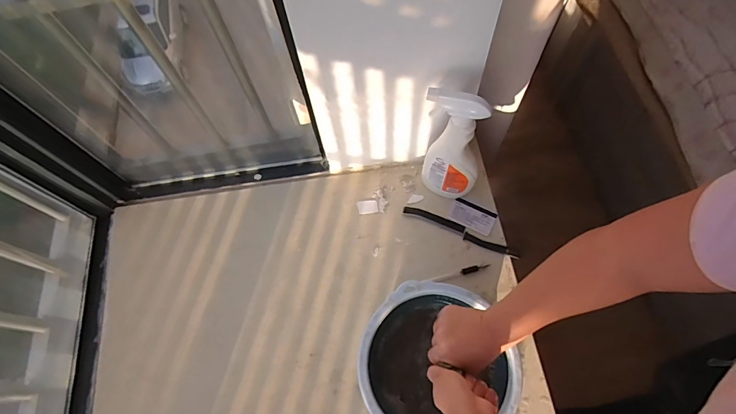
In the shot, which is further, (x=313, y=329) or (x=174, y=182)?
(x=174, y=182)

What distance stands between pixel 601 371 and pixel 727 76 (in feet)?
2.65

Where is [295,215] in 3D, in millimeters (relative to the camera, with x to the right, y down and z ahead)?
(-144, 17, 789)

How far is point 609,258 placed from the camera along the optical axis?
1.198ft

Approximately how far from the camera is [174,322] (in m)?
0.71

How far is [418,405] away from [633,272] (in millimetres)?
384

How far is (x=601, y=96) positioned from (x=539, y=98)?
37.0cm

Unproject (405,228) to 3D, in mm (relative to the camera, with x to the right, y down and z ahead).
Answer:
(72, 41, 762)

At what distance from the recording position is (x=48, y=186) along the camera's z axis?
0.68 metres

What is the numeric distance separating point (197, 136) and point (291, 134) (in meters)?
0.18

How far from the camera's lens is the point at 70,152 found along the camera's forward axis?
0.67 m

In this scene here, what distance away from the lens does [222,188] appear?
812 mm

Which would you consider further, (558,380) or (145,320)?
(558,380)

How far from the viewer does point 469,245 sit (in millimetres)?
741

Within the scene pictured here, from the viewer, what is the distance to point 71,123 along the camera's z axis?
2.252 feet

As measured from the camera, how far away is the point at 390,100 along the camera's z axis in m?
0.63

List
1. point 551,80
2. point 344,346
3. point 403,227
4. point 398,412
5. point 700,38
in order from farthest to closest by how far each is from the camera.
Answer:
point 551,80, point 700,38, point 403,227, point 344,346, point 398,412

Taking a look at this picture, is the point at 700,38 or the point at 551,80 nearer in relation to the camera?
the point at 700,38

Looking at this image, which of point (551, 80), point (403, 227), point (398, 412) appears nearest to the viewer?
point (398, 412)

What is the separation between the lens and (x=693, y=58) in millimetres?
1005

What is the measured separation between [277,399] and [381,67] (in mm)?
549

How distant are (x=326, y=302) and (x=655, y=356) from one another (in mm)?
900

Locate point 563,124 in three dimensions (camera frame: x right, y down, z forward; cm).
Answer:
(68.3, -28.7, 139.5)
